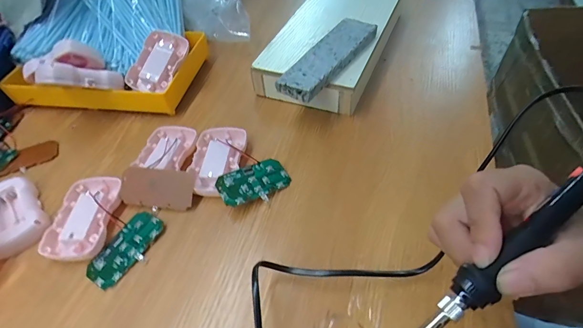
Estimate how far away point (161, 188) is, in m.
0.35
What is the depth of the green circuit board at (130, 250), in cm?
32.0
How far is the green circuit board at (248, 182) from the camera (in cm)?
34.9
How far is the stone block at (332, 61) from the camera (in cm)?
40.9
